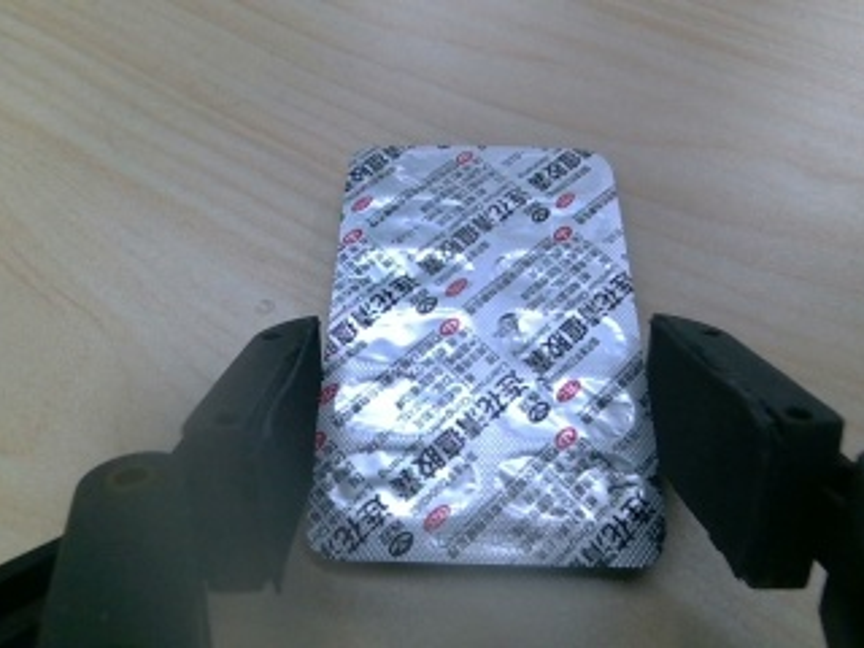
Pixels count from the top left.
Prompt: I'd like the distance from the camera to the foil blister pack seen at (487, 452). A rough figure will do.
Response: 3 inches

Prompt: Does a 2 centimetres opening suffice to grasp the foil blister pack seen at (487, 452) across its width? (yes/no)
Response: No

